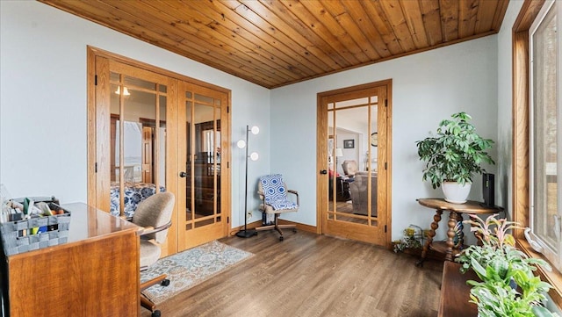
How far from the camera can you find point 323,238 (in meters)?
3.53

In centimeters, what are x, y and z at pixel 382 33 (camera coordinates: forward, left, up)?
(251, -107, 132)

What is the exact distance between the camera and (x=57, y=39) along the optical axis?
206 cm

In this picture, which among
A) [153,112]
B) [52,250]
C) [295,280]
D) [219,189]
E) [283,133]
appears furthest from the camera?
[283,133]

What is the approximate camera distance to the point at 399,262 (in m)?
2.69

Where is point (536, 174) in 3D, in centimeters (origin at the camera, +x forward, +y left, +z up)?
(159, -172, -11)

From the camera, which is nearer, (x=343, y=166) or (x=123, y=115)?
(x=123, y=115)

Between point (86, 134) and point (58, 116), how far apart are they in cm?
24

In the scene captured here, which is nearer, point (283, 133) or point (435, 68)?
point (435, 68)

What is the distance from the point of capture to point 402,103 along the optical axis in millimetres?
3039

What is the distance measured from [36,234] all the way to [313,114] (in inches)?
133

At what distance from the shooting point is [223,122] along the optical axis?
3.58 meters

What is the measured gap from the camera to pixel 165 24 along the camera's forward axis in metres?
2.32

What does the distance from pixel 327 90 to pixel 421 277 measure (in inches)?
106

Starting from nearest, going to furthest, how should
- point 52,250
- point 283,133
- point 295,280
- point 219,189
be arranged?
1. point 52,250
2. point 295,280
3. point 219,189
4. point 283,133

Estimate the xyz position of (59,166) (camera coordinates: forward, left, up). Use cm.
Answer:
(207, 193, -7)

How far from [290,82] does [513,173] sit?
10.3 ft

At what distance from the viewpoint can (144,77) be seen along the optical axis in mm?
2682

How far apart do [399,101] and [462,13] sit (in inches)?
42.4

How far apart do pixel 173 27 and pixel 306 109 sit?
7.24 feet

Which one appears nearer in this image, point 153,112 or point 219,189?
point 153,112

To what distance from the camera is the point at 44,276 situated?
109 centimetres

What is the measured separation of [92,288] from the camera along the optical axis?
122cm
